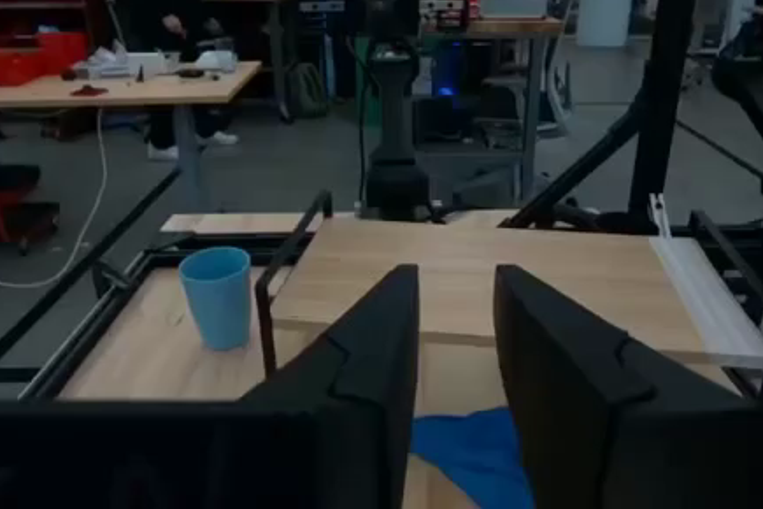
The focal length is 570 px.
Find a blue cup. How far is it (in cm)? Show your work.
Pixel: (218, 269)
Endpoints: (214, 248), (214, 348)
Size in pixels = 348 - 248 = 100 px
Real size ≈ 11.5 cm
Depth = focal length · real size / size in pixels = 570 · 11.5 / 100 = 65.5 cm
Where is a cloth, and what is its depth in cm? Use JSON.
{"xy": [467, 444], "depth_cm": 50.8}
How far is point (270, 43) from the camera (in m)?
4.438
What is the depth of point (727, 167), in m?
3.457
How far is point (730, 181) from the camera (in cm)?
325.4
